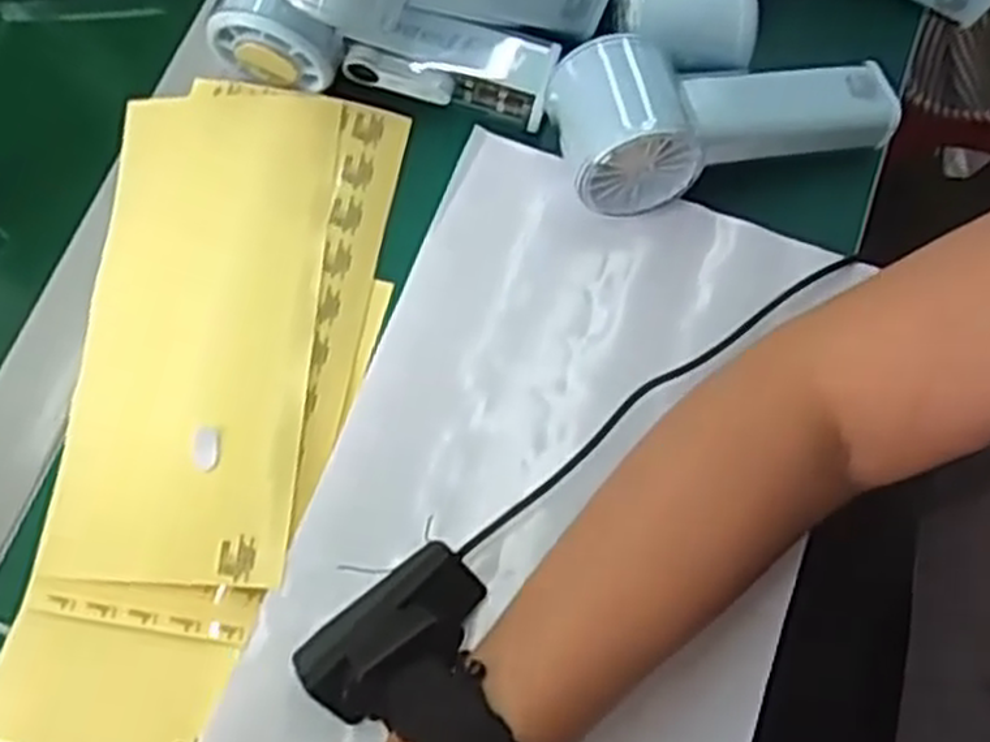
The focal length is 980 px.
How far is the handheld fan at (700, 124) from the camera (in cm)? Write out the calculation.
Edge pixels: (562, 157), (882, 70)
True size ≈ 14.7 cm
Apparent size = √((882 - 562)² + (157 - 70)²) = 332 px
Depth = focal length · true size / apparent size = 980 · 14.7 / 332 = 43.4 cm
